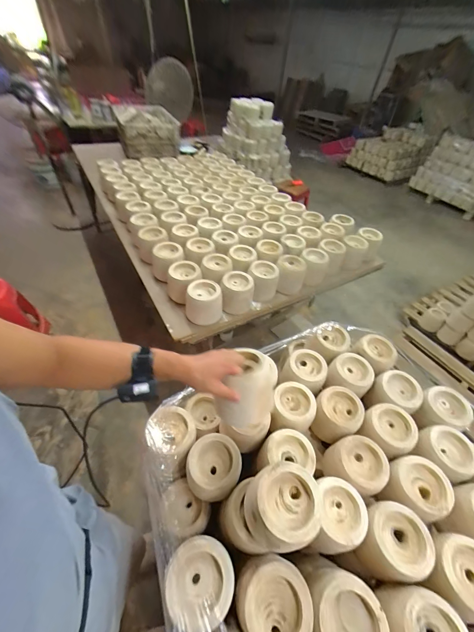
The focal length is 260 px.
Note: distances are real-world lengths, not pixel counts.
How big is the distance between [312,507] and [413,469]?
342mm

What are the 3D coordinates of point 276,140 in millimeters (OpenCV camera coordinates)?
(355, -1592, 2368)

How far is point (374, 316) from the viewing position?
187.6 centimetres

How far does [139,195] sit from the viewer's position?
4.421ft

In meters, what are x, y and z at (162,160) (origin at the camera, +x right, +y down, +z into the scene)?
(-0.487, -1.013, 1.701)

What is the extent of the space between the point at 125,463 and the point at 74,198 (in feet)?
7.500

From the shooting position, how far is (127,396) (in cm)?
45.5

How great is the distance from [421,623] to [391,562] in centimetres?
8.7

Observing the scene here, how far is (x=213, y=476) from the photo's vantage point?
1.996ft

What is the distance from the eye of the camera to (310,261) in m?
1.167

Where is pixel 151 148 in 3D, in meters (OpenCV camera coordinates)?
(-0.594, -1.160, 1.814)

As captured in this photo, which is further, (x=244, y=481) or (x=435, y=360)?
(x=435, y=360)

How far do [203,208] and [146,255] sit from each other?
1.293 feet

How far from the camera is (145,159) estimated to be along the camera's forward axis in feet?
5.482

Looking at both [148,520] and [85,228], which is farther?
[85,228]

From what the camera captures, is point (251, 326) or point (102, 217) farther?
point (102, 217)

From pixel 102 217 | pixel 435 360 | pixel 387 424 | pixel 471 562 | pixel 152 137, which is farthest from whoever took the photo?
pixel 102 217

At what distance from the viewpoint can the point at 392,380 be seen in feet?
2.662

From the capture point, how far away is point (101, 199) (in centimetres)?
152.1

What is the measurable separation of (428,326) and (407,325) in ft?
0.379

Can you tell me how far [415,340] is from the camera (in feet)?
5.551

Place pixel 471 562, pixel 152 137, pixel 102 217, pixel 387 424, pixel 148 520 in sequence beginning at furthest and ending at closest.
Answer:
1. pixel 102 217
2. pixel 152 137
3. pixel 148 520
4. pixel 387 424
5. pixel 471 562

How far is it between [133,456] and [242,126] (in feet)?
8.633
